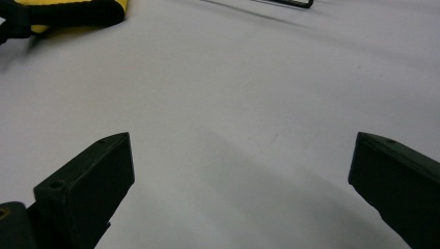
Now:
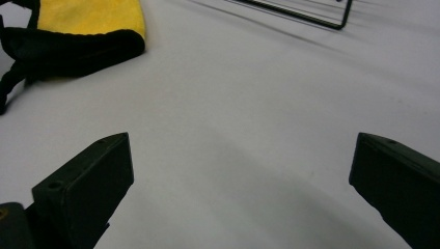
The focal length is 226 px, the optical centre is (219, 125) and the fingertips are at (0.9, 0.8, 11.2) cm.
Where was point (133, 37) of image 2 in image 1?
[113, 6]
